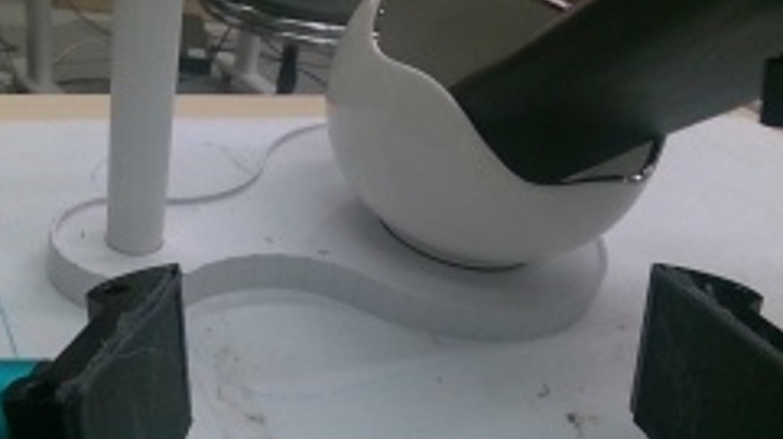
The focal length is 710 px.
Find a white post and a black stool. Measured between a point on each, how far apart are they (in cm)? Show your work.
White post: pixel (141, 89), depth ≈ 21.9 cm
Black stool: pixel (287, 1), depth ≈ 106.8 cm
Gap across the image ≈ 39.6 cm
Depth gap = 106.8 - 21.9 = 84.9 cm
Straight-line distance = √(gap across the image² + depth gap²) = √(39.6² + 84.9²) = 93.7 cm
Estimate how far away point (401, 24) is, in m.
0.284
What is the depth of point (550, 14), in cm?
30.6
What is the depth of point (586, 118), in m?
0.228
